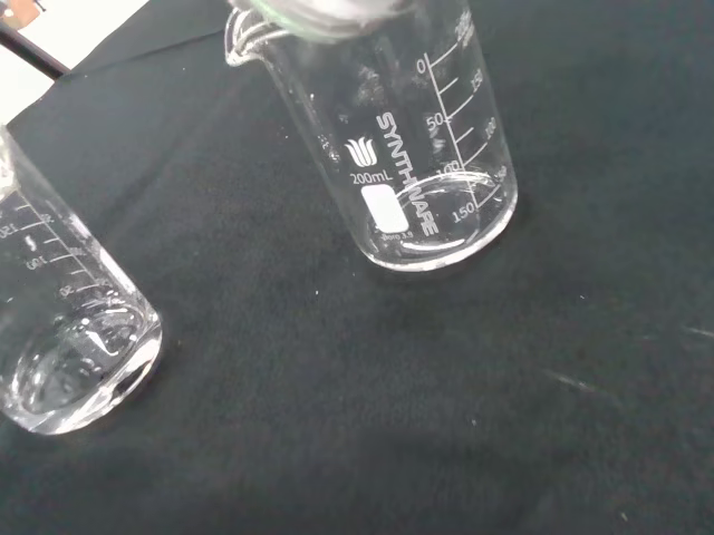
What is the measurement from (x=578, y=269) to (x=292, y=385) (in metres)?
0.100

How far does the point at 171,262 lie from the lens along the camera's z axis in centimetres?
31.4

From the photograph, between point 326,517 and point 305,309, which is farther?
point 305,309

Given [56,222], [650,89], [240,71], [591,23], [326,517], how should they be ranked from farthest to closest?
1. [240,71]
2. [591,23]
3. [650,89]
4. [56,222]
5. [326,517]

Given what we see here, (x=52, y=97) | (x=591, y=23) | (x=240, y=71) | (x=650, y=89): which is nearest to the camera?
(x=650, y=89)

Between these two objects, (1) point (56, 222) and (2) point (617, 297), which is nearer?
(2) point (617, 297)

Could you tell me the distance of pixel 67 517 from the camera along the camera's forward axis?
0.220 metres

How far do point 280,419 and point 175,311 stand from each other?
0.293ft

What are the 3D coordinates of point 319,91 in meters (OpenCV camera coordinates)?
(-0.012, -0.051, 0.198)

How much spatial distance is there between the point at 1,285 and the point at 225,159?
167 mm

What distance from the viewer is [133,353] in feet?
0.848

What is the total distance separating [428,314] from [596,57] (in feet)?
0.529

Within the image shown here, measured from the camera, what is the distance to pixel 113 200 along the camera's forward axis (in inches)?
15.29

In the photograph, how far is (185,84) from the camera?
0.493 m

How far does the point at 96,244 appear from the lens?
0.840ft

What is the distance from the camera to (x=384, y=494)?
0.601 ft

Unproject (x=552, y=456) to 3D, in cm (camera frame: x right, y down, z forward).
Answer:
(4.9, 4.8, 17.3)

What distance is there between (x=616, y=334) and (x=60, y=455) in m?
0.191

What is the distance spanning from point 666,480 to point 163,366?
0.582 feet

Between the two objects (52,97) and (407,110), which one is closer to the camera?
(407,110)

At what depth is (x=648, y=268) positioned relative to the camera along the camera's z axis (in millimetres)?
208

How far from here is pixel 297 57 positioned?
0.627 feet

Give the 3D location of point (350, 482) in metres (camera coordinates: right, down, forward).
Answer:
(-0.003, 0.060, 0.190)
